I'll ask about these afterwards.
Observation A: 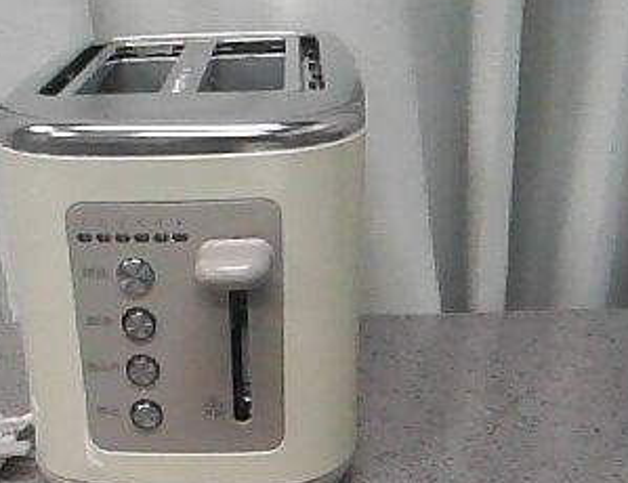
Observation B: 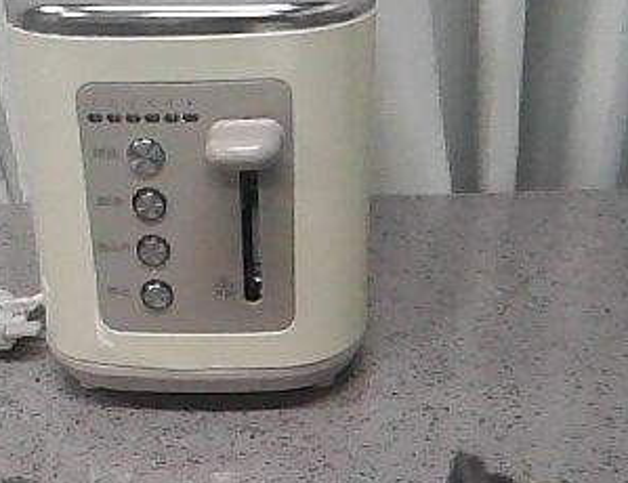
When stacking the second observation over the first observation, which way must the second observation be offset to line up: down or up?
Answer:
down
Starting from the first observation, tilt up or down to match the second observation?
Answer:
down
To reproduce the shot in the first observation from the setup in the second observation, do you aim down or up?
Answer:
up
